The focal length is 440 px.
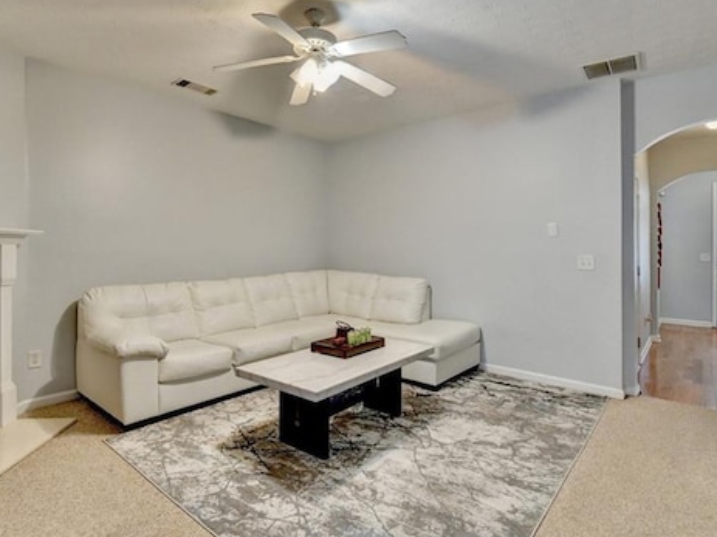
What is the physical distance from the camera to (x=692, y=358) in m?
4.97

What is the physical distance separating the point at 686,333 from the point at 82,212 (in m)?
7.69

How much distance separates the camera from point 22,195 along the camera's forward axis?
3.20 metres

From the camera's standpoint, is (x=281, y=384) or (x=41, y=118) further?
(x=41, y=118)

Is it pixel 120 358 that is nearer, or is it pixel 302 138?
pixel 120 358

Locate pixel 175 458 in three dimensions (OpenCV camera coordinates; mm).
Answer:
(-1051, 1096, 2599)

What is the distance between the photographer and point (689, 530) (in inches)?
75.5

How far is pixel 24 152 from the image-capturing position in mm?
3205

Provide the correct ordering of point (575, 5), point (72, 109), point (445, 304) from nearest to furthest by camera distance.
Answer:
point (575, 5) < point (72, 109) < point (445, 304)

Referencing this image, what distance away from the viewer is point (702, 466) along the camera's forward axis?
96.5 inches

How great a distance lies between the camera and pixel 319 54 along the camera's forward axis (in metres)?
2.48

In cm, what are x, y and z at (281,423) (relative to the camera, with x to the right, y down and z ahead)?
(-48, 97, 281)

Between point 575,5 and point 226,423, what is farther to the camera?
point 226,423

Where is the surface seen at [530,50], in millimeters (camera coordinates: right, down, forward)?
(1179, -1495, 2969)

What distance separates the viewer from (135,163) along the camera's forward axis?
386 centimetres

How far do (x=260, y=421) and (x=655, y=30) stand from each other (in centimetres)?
361

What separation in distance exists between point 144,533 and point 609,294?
11.5 feet

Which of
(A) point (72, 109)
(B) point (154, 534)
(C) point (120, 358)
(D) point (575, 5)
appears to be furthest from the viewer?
(A) point (72, 109)

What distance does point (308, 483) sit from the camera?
7.63 ft

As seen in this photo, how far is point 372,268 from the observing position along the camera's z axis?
17.2 ft

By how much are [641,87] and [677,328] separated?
4.85 metres

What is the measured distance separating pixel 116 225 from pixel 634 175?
4372 mm

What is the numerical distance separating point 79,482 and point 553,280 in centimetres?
366
